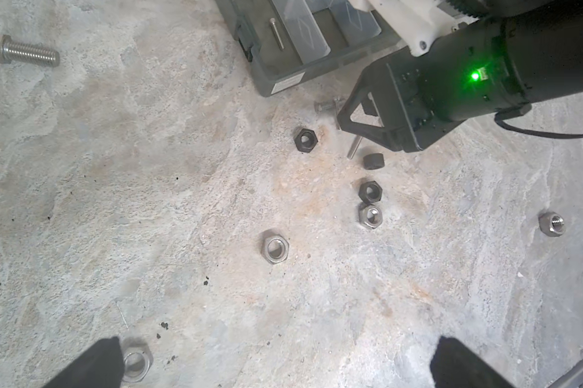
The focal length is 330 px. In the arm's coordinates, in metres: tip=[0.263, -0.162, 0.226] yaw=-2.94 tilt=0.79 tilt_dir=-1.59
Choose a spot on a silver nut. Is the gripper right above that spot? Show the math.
Silver nut: pixel (136, 362)
Where the gripper would land: (221, 300)
Gap right in the image ≈ -0.065 m
Gap up in the image ≈ -0.042 m
Image right, in the arm's axes = (cos(yaw), sin(yaw)) = (cos(-2.94), sin(-2.94)) = (-0.980, -0.200)
Image up, in the arm's axes = (-sin(yaw), cos(yaw)) = (0.200, -0.980)
Move = gap right · image right + gap up · image up = -0.065 · (-0.980, -0.200) + (-0.042) · (0.200, -0.980) = (0.055, 0.054) m
Target = tip + move = (0.263, -0.162) + (0.055, 0.054) = (0.318, -0.108) m
Length of the move = √(0.055² + 0.054²) = 0.077 m
Lined up (within 0.02 m)? 0.077 ≥ 0.02, so no
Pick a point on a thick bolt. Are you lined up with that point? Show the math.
Thick bolt: pixel (24, 51)
Where the gripper would land: (221, 300)
Gap right in the image ≈ -0.182 m
Gap up in the image ≈ 0.195 m
Image right, in the arm's axes = (cos(yaw), sin(yaw)) = (cos(-2.94), sin(-2.94)) = (-0.980, -0.200)
Image up, in the arm's axes = (-sin(yaw), cos(yaw)) = (0.200, -0.980)
Move = gap right · image right + gap up · image up = -0.182 · (-0.980, -0.200) + 0.195 · (0.200, -0.980) = (0.217, -0.155) m
Target = tip + move = (0.263, -0.162) + (0.217, -0.155) = (0.480, -0.317) m
Length of the move = √(0.217² + (-0.155)²) = 0.267 m
Lined up (within 0.02 m)? 0.267 ≥ 0.02, so no
